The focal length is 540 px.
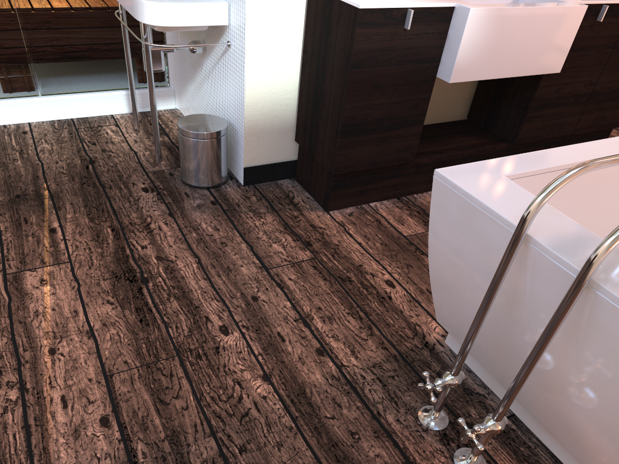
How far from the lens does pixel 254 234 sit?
7.14ft

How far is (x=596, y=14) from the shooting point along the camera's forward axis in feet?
7.65

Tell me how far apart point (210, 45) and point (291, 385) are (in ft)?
4.66

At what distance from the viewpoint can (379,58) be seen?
6.44 feet

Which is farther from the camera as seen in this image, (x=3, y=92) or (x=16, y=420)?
(x=3, y=92)

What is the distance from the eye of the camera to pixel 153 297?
5.98 ft

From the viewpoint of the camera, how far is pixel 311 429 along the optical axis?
57.8 inches

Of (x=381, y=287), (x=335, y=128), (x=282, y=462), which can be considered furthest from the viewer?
(x=335, y=128)

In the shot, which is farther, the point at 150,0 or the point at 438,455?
the point at 150,0

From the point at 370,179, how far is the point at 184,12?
101cm

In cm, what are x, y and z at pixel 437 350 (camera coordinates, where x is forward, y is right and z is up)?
(174, 42, -32)

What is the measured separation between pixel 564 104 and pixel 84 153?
236 centimetres

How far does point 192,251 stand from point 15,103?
1.50 meters

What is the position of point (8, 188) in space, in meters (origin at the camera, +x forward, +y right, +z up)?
(2.30, -1.29, 0.28)

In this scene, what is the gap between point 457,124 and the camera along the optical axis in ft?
9.16

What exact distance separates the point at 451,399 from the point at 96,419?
3.29 ft

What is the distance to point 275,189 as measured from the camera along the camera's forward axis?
250cm

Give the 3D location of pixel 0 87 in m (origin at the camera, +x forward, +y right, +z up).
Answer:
(2.71, -1.57, 0.84)

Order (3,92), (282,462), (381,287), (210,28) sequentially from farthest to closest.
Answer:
1. (3,92)
2. (210,28)
3. (381,287)
4. (282,462)

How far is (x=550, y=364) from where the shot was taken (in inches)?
47.4

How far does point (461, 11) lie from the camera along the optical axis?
1.95 metres

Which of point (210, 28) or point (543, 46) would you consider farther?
point (210, 28)

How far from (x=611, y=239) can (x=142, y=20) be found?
1872 millimetres
